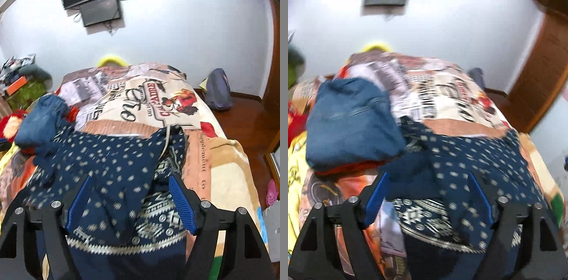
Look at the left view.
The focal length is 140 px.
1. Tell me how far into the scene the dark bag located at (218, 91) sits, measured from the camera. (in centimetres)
121.1
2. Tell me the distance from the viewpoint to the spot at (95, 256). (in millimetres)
135
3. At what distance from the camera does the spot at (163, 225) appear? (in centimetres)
20.0
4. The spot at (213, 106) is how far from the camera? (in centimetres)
127.2
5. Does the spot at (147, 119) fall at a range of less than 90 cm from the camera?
Yep
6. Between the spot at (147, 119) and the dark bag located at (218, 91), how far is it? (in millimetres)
1201
